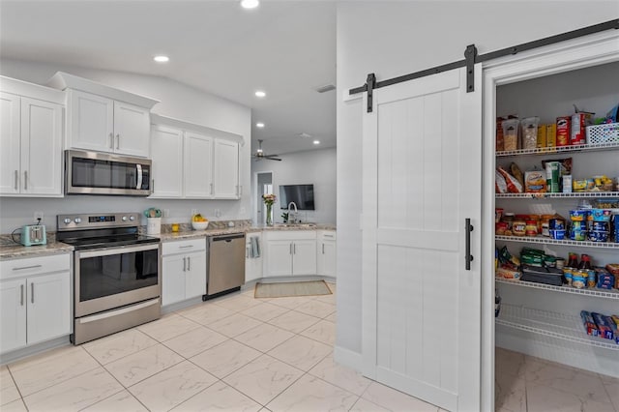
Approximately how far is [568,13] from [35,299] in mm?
4014

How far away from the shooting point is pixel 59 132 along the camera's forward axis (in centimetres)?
270

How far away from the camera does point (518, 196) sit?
2.14 metres

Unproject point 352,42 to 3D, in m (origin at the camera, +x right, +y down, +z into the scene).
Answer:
(0.32, -1.22, 2.17)

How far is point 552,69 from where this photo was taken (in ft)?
4.98

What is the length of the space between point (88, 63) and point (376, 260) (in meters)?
3.54

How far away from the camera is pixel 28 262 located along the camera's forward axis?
7.63ft

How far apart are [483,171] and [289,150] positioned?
6.87m

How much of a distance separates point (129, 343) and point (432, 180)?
2896 mm

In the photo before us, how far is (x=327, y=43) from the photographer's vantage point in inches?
110

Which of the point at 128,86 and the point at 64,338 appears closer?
the point at 64,338

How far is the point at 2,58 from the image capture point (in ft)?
8.96

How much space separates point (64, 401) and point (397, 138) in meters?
2.74

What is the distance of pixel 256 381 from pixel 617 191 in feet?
8.88

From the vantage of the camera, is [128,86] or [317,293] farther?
[317,293]

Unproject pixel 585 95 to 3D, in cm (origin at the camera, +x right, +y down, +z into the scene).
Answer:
(208, -83, 219)

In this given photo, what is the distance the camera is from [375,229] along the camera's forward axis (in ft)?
6.72

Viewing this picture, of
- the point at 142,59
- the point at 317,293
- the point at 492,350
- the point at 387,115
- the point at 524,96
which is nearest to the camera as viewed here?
the point at 492,350

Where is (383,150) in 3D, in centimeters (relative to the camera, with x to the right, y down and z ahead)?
(51, -38, 201)

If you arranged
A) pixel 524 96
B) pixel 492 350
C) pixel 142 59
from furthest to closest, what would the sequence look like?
1. pixel 142 59
2. pixel 524 96
3. pixel 492 350

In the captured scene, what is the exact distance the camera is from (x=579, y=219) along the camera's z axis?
196 cm

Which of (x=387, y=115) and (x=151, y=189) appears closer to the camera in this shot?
(x=387, y=115)

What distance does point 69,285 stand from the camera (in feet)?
8.33
